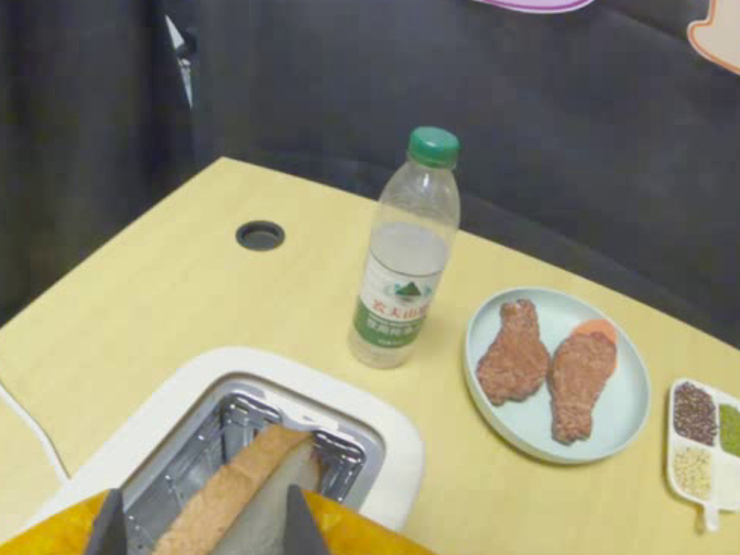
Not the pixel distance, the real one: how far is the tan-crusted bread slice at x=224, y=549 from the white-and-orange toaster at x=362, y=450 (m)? Approximately 0.091 m.
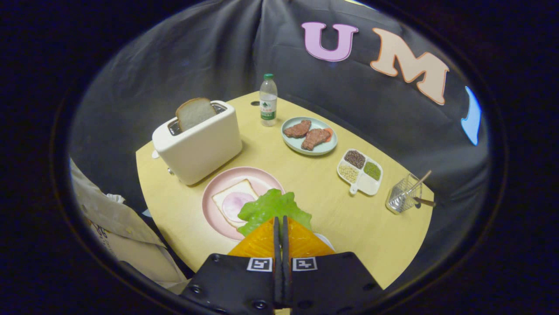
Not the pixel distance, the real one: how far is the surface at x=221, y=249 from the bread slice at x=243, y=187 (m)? Approximately 0.182 m.
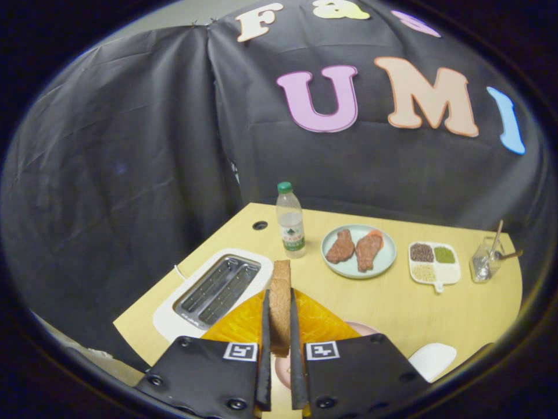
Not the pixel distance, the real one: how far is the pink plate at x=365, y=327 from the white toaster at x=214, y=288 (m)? Approximately 0.267 m.
